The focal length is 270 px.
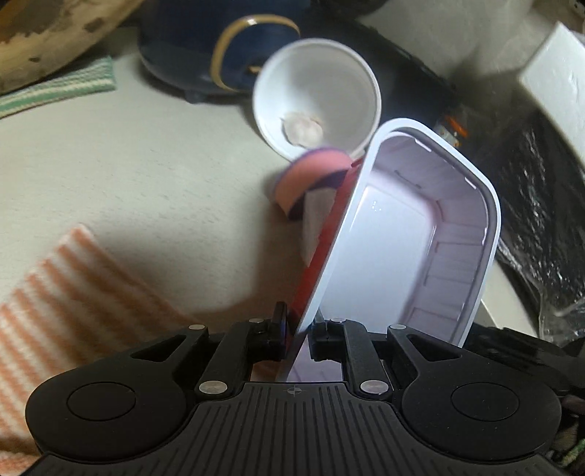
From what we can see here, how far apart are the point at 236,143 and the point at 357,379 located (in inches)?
11.00

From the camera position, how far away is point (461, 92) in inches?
18.89

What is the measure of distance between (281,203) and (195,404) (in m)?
0.200

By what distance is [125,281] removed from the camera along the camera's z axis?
0.510 feet

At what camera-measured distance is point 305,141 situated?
31.3 cm

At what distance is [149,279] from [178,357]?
119mm

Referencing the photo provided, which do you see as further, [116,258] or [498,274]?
[498,274]

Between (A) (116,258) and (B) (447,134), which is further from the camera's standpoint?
(B) (447,134)

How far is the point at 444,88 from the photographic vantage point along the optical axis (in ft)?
1.002

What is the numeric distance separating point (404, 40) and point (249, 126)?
51.4cm

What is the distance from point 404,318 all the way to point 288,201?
133mm

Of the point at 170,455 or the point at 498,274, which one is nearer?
the point at 170,455

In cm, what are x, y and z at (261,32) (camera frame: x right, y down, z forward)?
(-3.4, -22.0, 22.3)

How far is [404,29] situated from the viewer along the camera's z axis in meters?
0.478

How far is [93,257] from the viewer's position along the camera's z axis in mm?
151

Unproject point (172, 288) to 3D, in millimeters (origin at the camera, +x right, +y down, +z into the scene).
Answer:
(-83, 32, 173)

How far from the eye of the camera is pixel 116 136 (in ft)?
0.721

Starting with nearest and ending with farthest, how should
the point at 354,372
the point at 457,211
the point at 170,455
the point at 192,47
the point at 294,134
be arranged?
1. the point at 170,455
2. the point at 354,372
3. the point at 457,211
4. the point at 192,47
5. the point at 294,134

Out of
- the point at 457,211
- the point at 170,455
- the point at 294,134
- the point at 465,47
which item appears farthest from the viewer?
the point at 465,47

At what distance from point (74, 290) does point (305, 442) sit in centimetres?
17.0

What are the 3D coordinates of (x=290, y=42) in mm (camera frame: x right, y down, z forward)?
(-3, -233, 256)

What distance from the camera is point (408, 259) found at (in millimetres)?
172

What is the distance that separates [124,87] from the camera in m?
0.265
